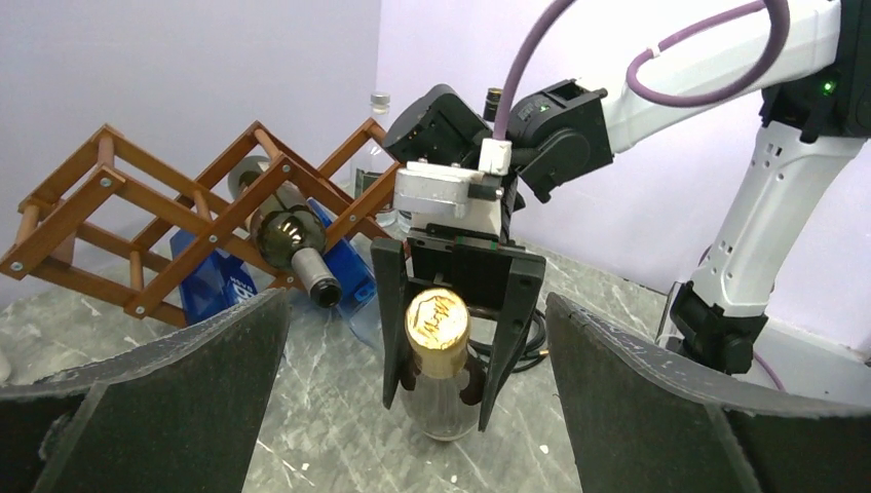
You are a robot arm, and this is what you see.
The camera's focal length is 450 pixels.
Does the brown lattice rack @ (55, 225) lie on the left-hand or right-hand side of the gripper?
left

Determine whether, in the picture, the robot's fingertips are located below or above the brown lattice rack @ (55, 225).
below

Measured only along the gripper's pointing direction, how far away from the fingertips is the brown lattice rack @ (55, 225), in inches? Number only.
7

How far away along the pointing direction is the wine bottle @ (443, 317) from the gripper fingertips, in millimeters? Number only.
17

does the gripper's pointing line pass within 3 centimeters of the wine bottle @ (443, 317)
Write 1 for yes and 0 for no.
0

